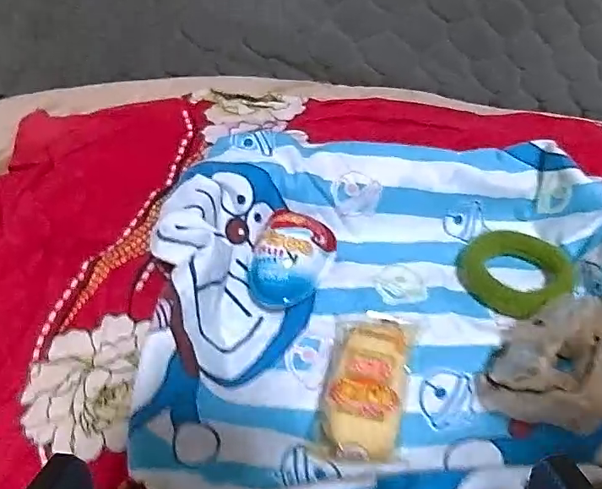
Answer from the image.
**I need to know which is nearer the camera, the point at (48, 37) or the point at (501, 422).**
point at (501, 422)

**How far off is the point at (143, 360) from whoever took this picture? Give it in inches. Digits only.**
10

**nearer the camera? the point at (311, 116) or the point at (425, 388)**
point at (425, 388)

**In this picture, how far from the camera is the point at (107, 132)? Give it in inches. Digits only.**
18

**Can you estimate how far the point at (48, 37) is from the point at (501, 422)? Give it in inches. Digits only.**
24

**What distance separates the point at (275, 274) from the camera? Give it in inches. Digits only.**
12

